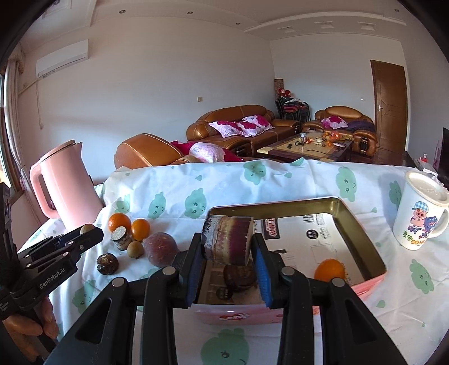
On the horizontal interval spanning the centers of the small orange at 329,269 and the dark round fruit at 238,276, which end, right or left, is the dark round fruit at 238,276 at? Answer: left
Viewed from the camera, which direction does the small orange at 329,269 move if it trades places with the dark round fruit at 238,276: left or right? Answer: left
